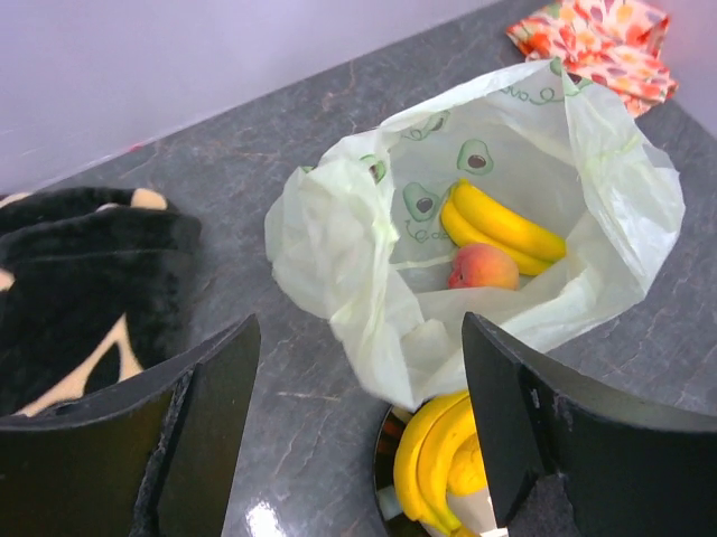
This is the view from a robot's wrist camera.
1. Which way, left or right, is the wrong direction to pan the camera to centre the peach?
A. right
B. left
B
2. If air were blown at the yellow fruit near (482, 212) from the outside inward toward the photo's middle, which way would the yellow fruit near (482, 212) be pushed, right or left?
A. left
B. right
A
